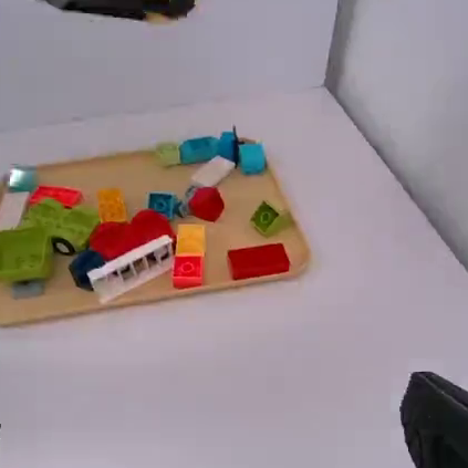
### Relative to the gripper, is the red block at <268, 259> on the left? Write 1 for yes and 0 for no.
0

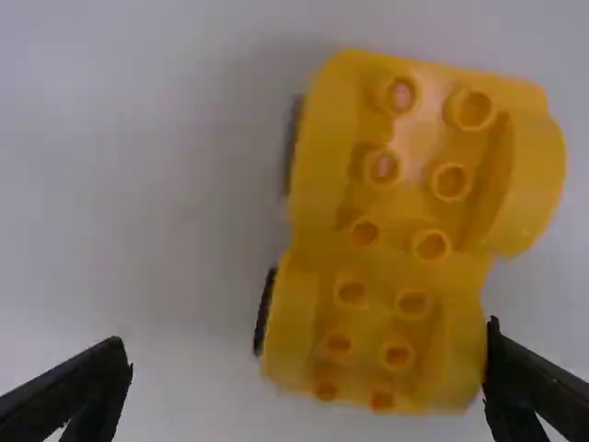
### Relative to the gripper, is the orange-yellow block at <428, 168> on the left? Write 1 for yes and 0 for no.
0

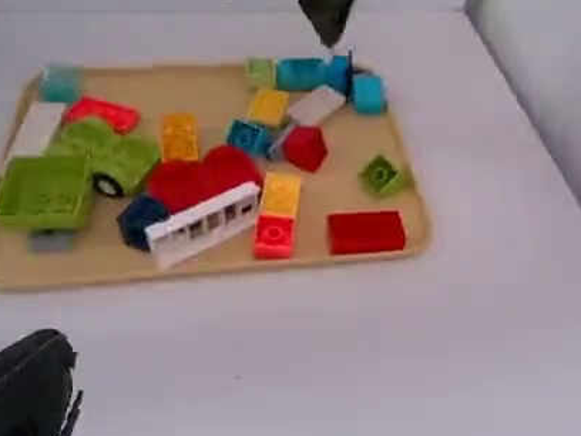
### Relative to the gripper, is the red block at <355, 232> on the left? Write 1 for yes and 0 for no.
0

